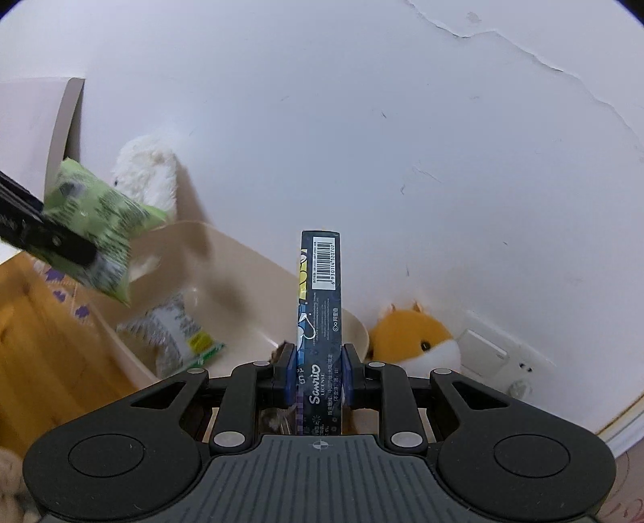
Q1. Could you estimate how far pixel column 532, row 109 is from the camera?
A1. 8.1 inches

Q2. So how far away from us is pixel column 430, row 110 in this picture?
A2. 9.8 inches

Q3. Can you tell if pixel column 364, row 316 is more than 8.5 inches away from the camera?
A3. yes

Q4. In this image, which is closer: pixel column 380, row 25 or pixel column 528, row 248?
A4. pixel column 380, row 25

